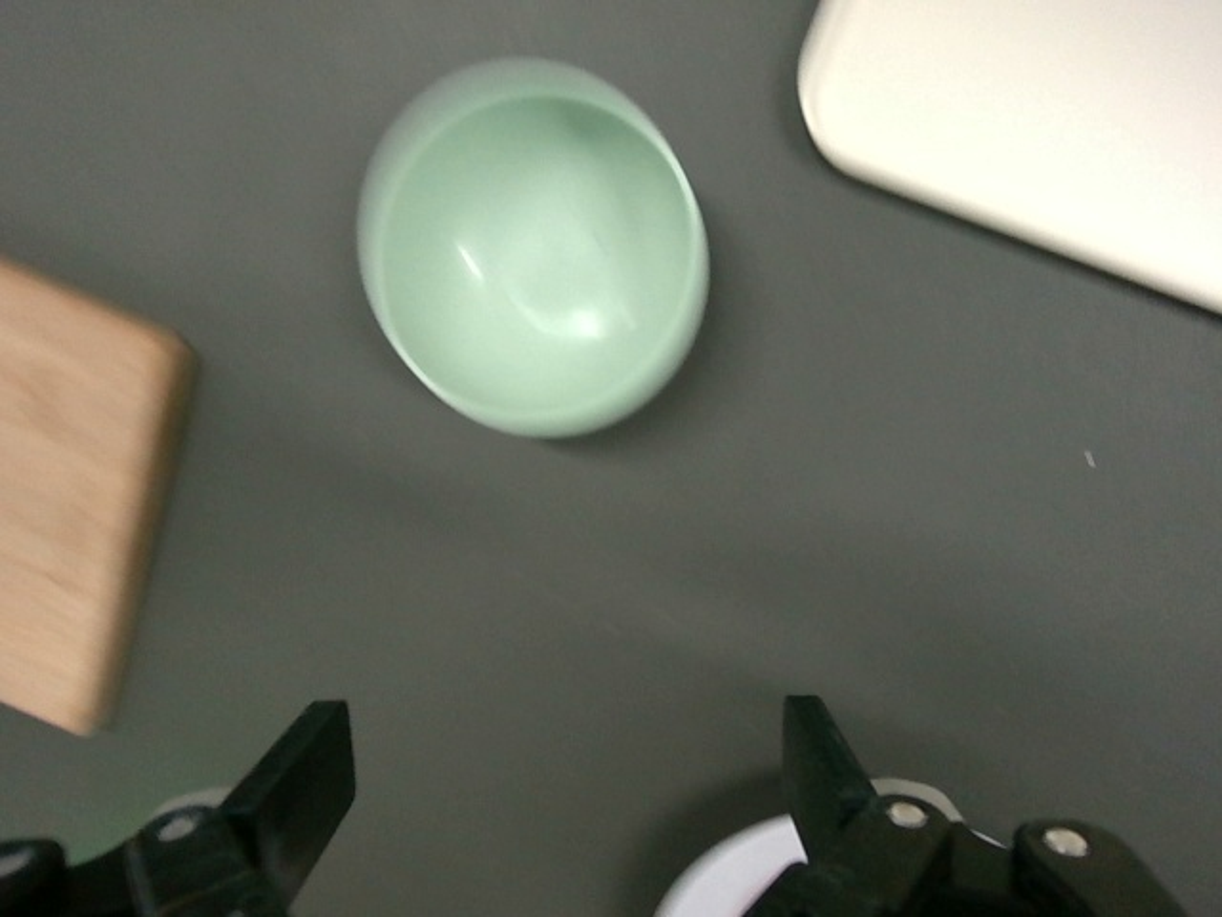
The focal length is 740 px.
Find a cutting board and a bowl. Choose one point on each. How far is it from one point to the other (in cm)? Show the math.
Cutting board: pixel (77, 518), depth ≈ 38.7 cm
Bowl: pixel (531, 241), depth ≈ 33.7 cm
Gap in the image plane ≈ 27.9 cm
Depth gap = 38.7 − 33.7 = 5.0 cm
Total distance = √(gap in the image plane² + depth gap²) = √(27.9² + 5.0²) = 28.3 cm
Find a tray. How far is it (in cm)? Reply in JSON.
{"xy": [1032, 106], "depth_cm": 30.0}
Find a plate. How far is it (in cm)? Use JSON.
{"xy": [736, 885], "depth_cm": 37.2}
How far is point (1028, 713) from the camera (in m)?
0.36
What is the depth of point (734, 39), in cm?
31.4
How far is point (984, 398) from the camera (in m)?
0.33
